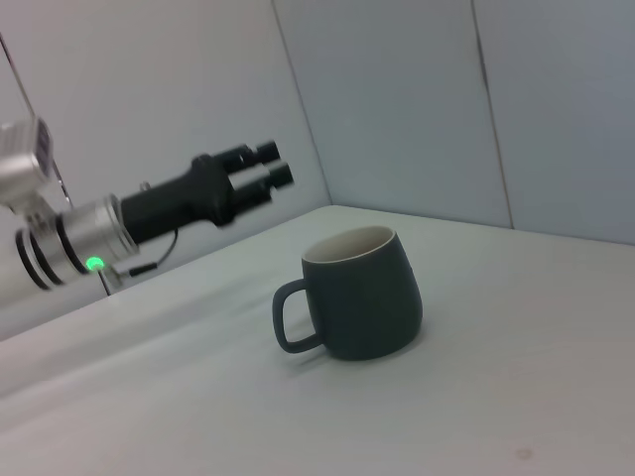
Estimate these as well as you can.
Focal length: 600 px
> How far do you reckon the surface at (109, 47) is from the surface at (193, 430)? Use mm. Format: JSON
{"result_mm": 577}
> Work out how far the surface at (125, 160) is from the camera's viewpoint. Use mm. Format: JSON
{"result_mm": 853}
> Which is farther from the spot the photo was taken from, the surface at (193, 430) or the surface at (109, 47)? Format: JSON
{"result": "surface at (109, 47)"}
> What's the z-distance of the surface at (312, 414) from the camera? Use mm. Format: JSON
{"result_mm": 437}
